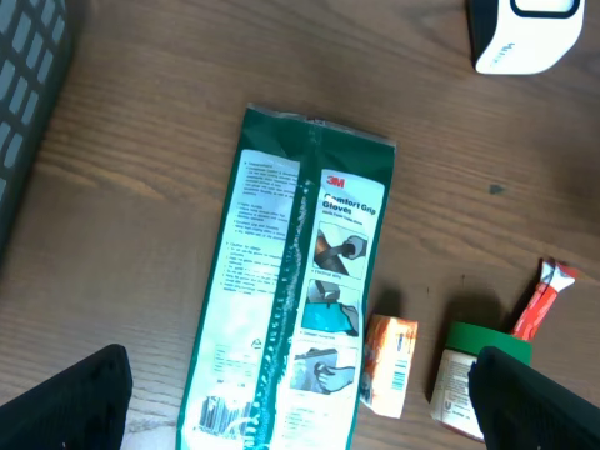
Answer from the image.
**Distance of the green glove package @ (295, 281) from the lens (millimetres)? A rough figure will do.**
approx. 321 millimeters

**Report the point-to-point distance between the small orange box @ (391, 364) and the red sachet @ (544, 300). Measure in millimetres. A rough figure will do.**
approx. 174 millimeters

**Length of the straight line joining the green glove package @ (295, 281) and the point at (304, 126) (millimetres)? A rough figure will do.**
approx. 135 millimeters

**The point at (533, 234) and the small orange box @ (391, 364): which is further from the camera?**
the point at (533, 234)

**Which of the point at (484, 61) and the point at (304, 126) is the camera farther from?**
the point at (484, 61)

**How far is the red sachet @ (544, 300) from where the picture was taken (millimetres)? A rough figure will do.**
approx. 380 millimeters

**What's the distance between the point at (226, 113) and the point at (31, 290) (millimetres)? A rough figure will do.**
approx. 231 millimeters

